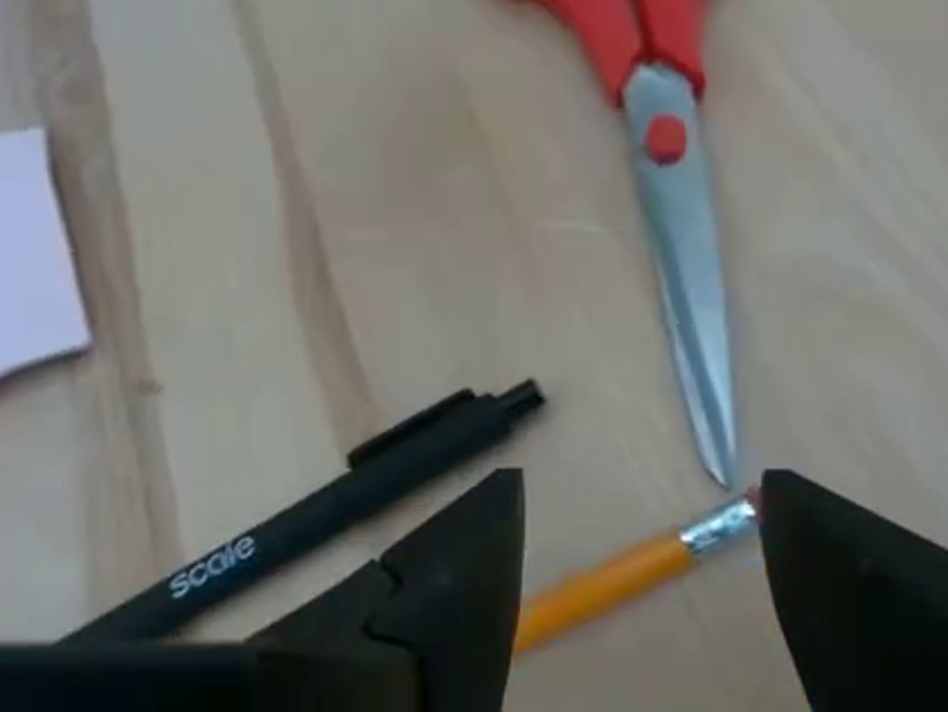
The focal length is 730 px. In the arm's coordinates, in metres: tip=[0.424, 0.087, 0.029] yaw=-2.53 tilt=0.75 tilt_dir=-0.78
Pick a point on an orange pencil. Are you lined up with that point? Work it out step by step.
Orange pencil: at (622, 577)
Going straight down, the gripper lands at: (653, 530)
Offset right in the picture ≈ -0.006 m
Offset up in the picture ≈ -0.008 m
Picture right, in the arm's axes = (cos(yaw), sin(yaw)) = (cos(-2.53), sin(-2.53)) = (-0.819, -0.574)
Picture up, in the arm's axes = (-sin(yaw), cos(yaw)) = (0.574, -0.819)
Move = offset right * picture right + offset up * picture up = -0.006 * (-0.819, -0.574) + (-0.008) * (0.574, -0.819) = (0.000, 0.010) m
Target = tip + move = (0.424, 0.087) + (0.000, 0.010) = (0.424, 0.097) m
Distance to move = sqrt(0.000^2 + 0.010^2) = 0.010 m
Lined up (within 0.02 m)? 0.010 < 0.02, so yes
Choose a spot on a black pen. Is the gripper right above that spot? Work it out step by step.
Black pen: at (309, 526)
Going straight down, the gripper lands at: (653, 530)
Offset right in the picture ≈ -0.068 m
Offset up in the picture ≈ 0.002 m
Picture right, in the arm's axes = (cos(yaw), sin(yaw)) = (cos(-2.53), sin(-2.53)) = (-0.819, -0.574)
Picture up, in the arm's axes = (-sin(yaw), cos(yaw)) = (0.574, -0.819)
Move = offset right * picture right + offset up * picture up = -0.068 * (-0.819, -0.574) + 0.002 * (0.574, -0.819) = (0.057, 0.037) m
Target = tip + move = (0.424, 0.087) + (0.057, 0.037) = (0.481, 0.124) m
Distance to move = sqrt(0.057^2 + 0.037^2) = 0.068 m
Lined up (within 0.02 m)? 0.068 >= 0.02, so no
